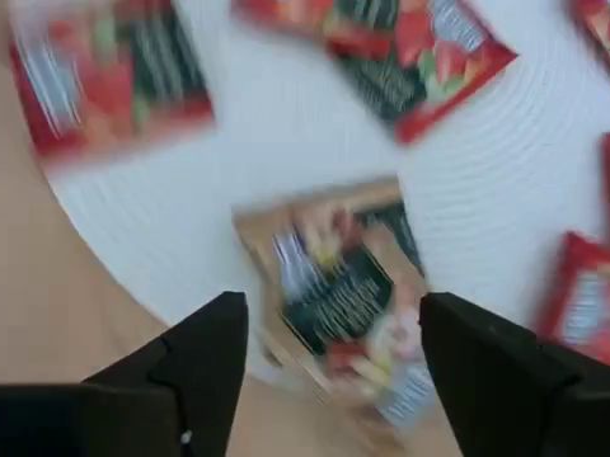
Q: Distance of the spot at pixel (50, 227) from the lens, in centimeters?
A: 16.0 centimeters.
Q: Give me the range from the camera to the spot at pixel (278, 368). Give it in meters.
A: 0.165 meters.
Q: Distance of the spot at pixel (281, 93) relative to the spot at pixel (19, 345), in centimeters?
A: 14.8 centimeters.
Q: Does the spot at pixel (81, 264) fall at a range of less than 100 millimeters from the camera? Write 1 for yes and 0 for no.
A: 0
